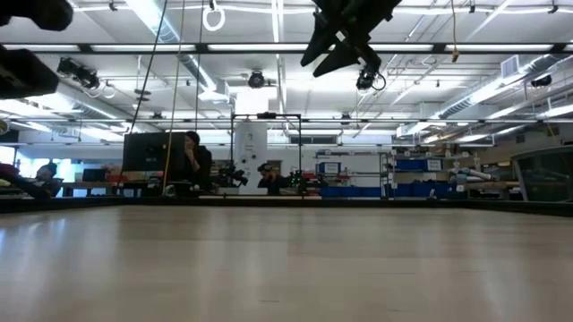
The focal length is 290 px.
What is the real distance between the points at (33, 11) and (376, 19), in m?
0.401
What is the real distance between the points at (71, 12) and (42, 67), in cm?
6.2
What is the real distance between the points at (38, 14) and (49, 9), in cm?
1.1
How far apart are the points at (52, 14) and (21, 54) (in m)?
0.056
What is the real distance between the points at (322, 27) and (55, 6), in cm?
33.2
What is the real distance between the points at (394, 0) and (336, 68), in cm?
12.6
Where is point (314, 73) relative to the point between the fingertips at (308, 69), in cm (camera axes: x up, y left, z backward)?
-0.4, -1.2, -1.1
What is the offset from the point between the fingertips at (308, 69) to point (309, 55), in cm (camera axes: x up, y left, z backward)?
1.2, 0.1, 3.1
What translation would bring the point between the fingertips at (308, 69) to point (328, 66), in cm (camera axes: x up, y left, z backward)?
0.4, -3.3, 0.2
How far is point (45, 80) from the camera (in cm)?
28.6
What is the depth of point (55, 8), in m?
0.250
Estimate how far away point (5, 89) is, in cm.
30.0
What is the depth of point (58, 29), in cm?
26.5
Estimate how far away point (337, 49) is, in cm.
49.4
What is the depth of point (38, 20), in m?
0.246
